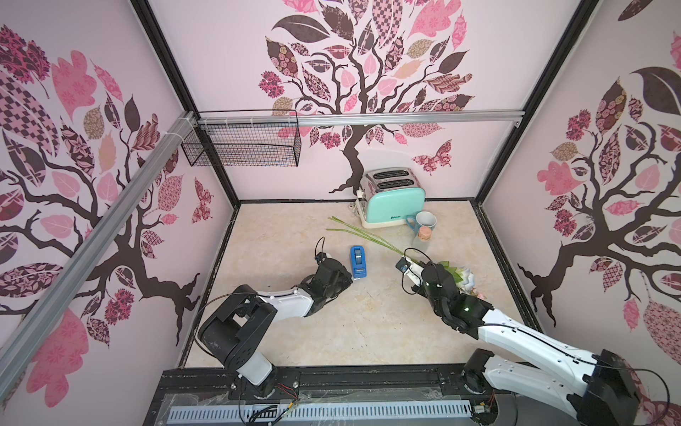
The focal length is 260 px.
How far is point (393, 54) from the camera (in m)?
0.81
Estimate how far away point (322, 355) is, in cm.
81.0
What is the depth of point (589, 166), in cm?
71.7
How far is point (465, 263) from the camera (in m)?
1.03
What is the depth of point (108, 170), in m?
0.61
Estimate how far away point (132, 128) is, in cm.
67.3
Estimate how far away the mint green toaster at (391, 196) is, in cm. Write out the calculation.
Endpoints: (391, 167), (391, 225)
Real size ≈ 24.5 cm
Apparent size = 225 - 167 = 58 px
Depth = focal length × real size / apparent size = 260 × 24.5 / 58 = 109.8 cm
